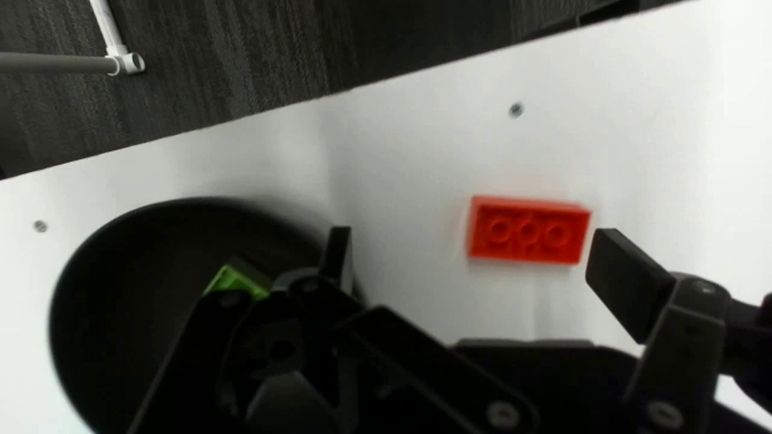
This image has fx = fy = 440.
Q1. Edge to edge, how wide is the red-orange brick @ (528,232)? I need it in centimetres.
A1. 4

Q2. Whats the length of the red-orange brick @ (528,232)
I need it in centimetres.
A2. 7

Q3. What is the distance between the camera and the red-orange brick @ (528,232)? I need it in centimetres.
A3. 26

